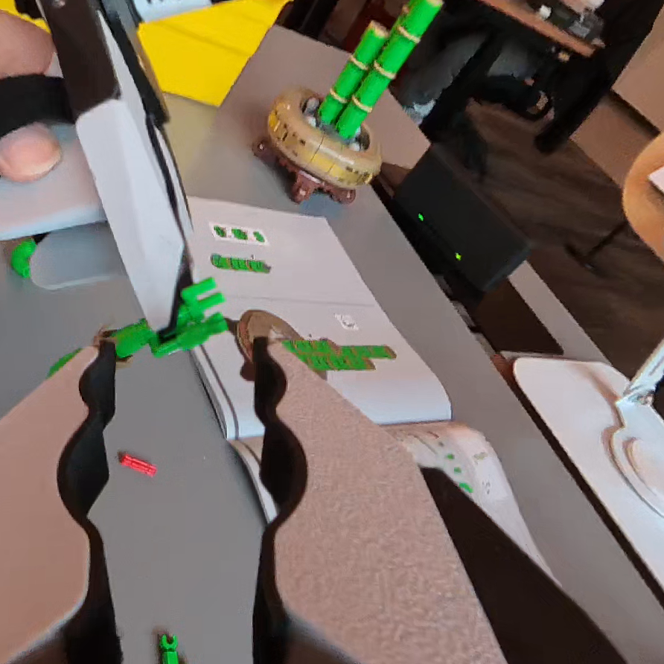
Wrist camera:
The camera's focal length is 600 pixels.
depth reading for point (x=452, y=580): 0.078 m
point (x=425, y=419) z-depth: 0.395 m
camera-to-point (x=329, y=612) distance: 0.070 m
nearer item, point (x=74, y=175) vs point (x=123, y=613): point (x=74, y=175)
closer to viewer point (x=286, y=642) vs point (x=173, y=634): point (x=286, y=642)
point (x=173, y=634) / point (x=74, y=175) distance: 0.166 m
